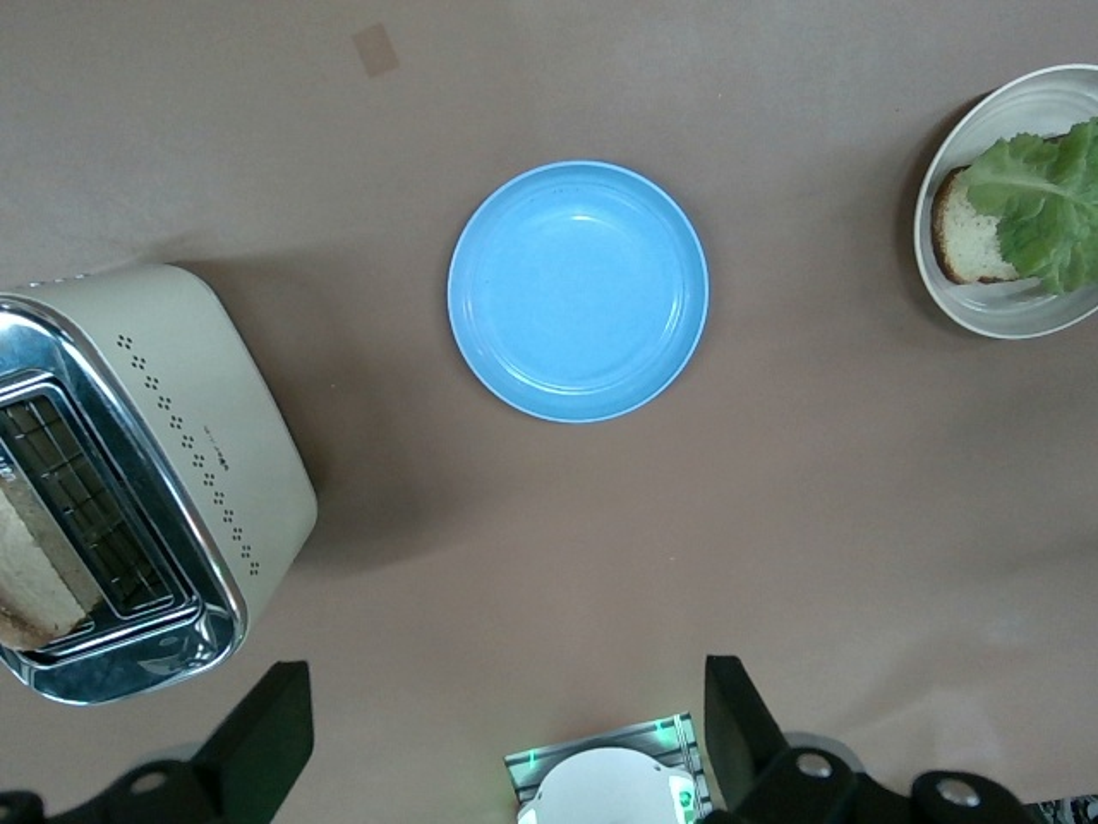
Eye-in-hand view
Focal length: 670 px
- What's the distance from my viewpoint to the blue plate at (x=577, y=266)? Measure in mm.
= 513
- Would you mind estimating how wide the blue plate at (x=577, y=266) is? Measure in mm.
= 198
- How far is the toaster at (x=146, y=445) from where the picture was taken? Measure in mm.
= 366
